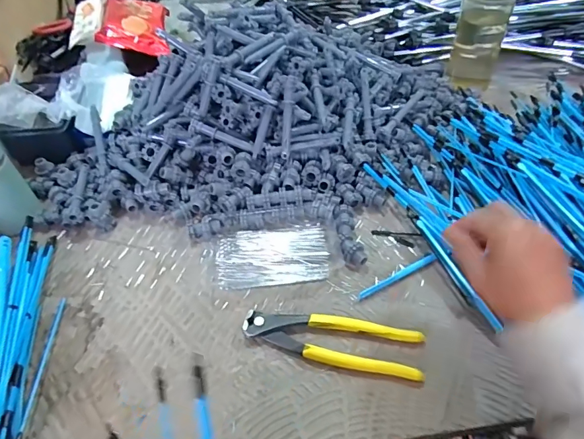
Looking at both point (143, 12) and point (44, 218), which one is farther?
point (143, 12)

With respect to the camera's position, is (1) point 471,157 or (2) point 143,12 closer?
(1) point 471,157

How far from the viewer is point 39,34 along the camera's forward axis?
2.255 feet

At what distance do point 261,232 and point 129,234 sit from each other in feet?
0.53

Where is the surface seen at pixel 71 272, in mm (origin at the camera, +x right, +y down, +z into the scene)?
(-250, 60, 478)

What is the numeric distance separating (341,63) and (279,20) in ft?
0.36

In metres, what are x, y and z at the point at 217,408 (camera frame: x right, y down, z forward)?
(-0.066, 0.165, 0.368)

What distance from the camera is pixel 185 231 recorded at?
19.91 inches

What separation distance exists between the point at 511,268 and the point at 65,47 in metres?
0.74

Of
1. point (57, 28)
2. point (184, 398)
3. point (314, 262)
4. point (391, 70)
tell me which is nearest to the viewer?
point (184, 398)

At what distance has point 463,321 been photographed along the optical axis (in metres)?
0.40

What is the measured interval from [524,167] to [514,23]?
375 millimetres

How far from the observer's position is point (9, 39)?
0.67 metres

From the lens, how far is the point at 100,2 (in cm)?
73.4

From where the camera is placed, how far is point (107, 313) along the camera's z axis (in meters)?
0.44

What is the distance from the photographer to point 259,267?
0.47m

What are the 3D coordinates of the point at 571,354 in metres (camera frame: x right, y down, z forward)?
(0.179, 0.087, 0.269)

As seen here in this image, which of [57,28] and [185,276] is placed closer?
[185,276]

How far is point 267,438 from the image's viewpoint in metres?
0.35

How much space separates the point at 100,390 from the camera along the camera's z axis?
0.39 meters

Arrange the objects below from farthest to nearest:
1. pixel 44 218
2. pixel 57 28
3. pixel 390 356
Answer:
pixel 57 28 → pixel 44 218 → pixel 390 356

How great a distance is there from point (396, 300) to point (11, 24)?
0.73m

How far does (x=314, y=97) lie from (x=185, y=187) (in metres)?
0.20
